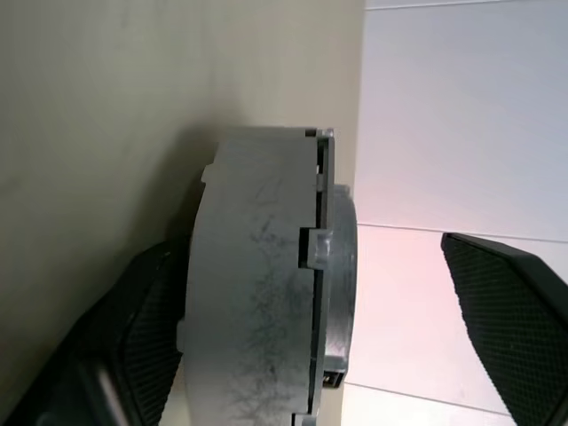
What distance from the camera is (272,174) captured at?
0.280 feet

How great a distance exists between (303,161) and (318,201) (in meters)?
0.012

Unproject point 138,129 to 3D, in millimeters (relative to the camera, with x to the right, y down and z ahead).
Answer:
(-38, -23, 91)

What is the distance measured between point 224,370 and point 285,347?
1.4 cm

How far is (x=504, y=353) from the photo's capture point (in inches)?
2.86

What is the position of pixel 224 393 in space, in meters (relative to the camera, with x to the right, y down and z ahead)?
(-0.013, 0.039, 0.076)

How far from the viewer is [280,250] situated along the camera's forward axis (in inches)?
2.95

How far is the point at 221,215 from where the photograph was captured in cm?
7.9

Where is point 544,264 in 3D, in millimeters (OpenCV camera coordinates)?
(54, 10, 71)

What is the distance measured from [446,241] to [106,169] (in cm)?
9.4

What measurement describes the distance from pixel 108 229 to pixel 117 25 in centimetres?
4.9

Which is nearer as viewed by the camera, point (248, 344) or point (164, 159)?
point (248, 344)

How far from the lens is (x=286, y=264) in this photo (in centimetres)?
7.4

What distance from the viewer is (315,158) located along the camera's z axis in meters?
0.088

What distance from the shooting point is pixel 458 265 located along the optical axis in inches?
3.72

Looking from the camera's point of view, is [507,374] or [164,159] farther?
[164,159]

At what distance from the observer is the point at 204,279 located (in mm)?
73

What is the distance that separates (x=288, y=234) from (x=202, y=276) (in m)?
0.020

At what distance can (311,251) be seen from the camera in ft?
0.245
